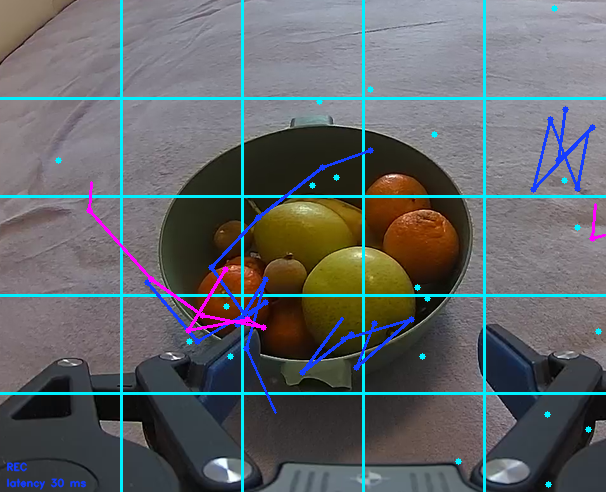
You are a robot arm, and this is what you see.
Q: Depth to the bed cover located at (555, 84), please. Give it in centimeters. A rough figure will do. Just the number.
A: 48
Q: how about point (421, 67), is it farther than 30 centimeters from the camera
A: Yes.
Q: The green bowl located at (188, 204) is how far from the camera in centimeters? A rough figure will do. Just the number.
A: 32
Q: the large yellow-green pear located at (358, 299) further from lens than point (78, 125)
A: No.
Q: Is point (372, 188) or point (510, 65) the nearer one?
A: point (372, 188)
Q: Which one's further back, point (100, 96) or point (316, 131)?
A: point (100, 96)
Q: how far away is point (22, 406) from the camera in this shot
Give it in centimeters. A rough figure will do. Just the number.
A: 8
